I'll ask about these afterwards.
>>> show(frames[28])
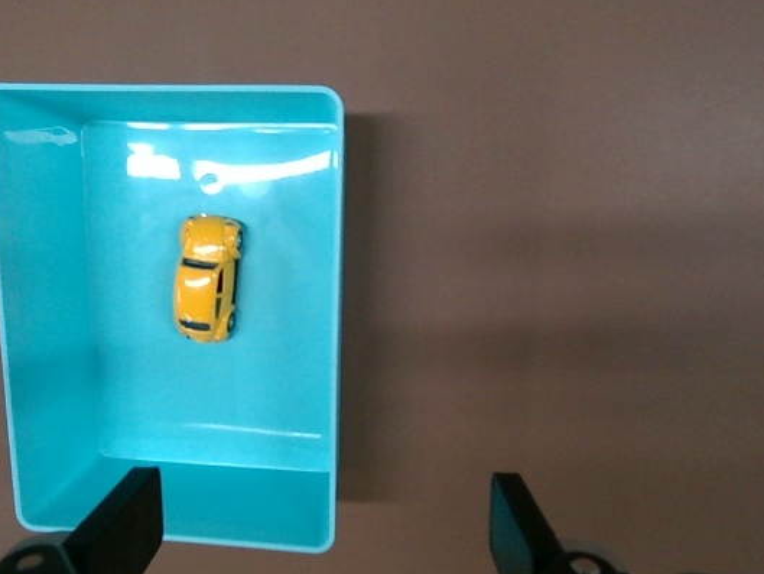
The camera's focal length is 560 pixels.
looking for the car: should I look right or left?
Left
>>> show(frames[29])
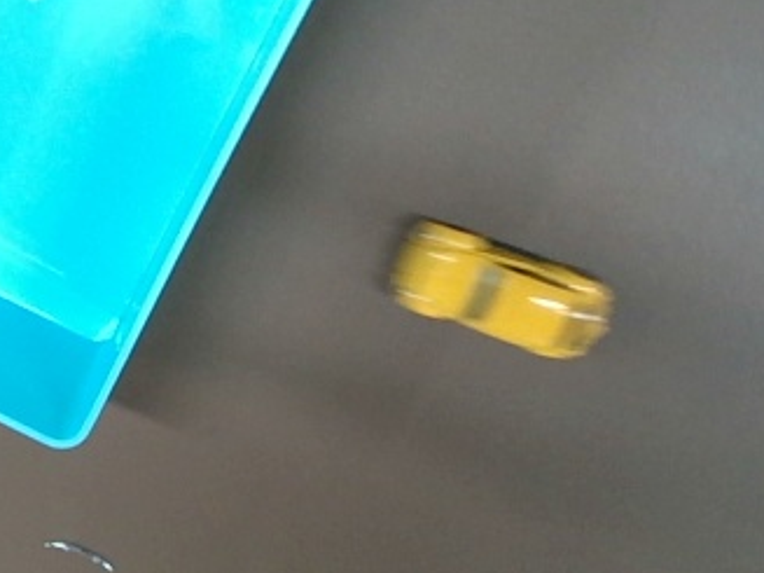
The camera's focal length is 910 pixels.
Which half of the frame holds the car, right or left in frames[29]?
Right
